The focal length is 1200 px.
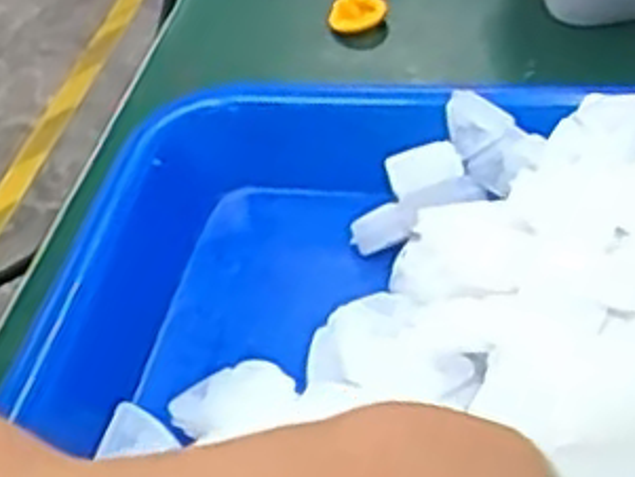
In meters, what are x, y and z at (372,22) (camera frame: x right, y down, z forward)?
(0.019, -0.074, 0.405)

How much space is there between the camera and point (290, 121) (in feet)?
1.102

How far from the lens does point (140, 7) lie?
1733 mm

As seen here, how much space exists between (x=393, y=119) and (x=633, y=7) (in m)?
0.113

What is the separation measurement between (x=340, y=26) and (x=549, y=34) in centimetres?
7.1

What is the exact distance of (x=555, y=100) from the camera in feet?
1.030

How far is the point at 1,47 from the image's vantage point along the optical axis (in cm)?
162.6

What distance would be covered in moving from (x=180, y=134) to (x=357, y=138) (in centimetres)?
4.8

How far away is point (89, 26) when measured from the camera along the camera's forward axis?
5.463 feet

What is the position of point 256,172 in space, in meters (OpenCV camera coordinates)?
(-0.017, -0.019, 0.340)

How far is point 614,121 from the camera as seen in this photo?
0.899 ft

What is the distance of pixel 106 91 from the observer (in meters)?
1.568

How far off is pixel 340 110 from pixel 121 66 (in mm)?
1291

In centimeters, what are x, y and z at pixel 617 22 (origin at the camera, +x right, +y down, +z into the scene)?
(10.0, -7.2, 39.0)

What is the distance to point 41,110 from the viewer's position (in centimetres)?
153.8

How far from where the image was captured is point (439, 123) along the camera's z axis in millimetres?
315
